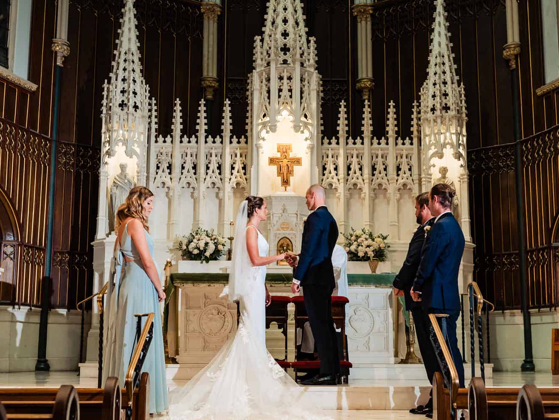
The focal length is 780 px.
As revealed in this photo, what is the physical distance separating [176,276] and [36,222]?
13.4ft

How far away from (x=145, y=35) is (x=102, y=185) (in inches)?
149

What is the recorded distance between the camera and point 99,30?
13331 millimetres

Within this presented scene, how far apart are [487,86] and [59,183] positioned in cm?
714

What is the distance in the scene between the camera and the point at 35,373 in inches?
432

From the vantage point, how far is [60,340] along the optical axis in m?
12.1

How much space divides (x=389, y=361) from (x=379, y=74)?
20.6ft

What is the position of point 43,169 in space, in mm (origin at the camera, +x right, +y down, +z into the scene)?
(-3683, -632, 12317)

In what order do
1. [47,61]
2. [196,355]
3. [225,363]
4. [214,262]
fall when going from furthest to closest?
[47,61] → [214,262] → [196,355] → [225,363]

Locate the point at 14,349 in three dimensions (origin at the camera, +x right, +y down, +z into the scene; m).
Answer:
(-3.85, 2.03, 11.45)

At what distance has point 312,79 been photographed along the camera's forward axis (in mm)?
11319

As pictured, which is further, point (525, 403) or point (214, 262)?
point (214, 262)

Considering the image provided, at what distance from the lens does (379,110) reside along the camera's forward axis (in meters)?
14.0

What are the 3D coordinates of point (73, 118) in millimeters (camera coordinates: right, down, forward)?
(-3338, -1476, 12798)

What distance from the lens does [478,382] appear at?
4.16m

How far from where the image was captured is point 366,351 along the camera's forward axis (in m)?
9.61

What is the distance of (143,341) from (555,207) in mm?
8266

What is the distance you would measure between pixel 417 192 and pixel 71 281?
557 centimetres

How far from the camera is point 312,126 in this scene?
1123cm

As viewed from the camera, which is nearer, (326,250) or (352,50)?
(326,250)

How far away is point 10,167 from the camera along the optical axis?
38.5 feet

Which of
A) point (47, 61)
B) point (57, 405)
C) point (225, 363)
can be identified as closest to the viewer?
point (57, 405)

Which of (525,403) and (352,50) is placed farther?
(352,50)
